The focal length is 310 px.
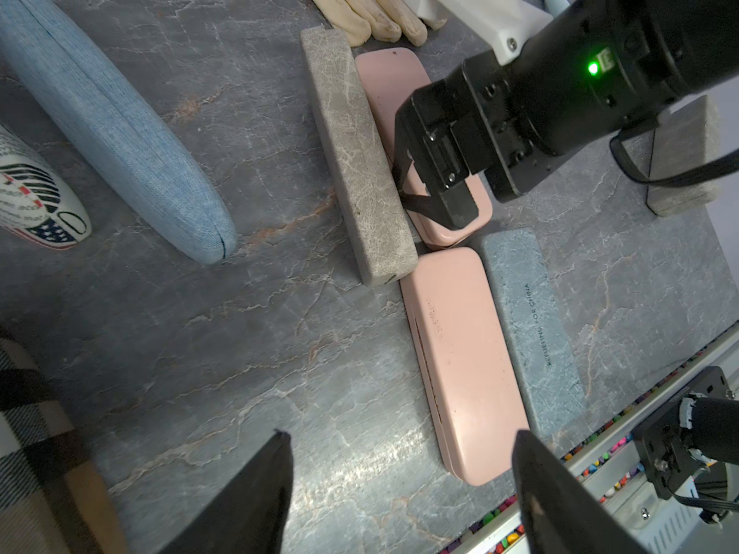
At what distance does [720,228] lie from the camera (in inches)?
17.75

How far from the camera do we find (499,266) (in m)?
0.254

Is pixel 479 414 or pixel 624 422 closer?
pixel 479 414

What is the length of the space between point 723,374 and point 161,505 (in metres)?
0.607

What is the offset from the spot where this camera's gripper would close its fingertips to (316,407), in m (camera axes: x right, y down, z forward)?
(-0.044, 0.036, 0.126)

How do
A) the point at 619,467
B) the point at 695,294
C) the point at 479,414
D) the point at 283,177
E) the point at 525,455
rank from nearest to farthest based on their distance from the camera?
the point at 525,455
the point at 479,414
the point at 283,177
the point at 619,467
the point at 695,294

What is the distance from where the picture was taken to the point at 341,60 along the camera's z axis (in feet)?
0.662

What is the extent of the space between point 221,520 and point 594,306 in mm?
382

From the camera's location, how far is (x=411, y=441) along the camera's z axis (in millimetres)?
237

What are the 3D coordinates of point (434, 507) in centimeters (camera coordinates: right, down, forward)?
(5.0, 16.3, 23.4)

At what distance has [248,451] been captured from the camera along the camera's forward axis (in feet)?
0.674

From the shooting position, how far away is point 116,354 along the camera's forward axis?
0.195 meters

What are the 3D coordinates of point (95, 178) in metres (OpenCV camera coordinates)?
(-0.169, -0.058, 0.209)

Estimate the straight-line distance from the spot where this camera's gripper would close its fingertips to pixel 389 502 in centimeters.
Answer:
16.5

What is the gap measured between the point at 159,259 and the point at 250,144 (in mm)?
100

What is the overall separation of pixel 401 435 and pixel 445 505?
0.204ft

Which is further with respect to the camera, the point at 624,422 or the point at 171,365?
the point at 624,422

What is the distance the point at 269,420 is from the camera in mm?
212

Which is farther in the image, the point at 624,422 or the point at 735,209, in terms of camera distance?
the point at 735,209

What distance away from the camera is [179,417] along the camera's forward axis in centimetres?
19.9

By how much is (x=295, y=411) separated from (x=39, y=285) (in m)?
0.160

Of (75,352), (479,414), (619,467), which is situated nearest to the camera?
(75,352)

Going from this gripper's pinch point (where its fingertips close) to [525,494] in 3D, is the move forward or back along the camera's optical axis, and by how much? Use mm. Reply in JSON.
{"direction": "back", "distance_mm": 22}

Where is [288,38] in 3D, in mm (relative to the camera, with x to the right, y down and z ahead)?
(-67, -191, 270)

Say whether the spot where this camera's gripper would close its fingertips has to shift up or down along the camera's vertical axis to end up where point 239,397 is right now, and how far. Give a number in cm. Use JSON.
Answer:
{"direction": "down", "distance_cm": 2.3}

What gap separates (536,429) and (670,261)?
343 mm

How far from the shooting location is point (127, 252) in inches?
8.13
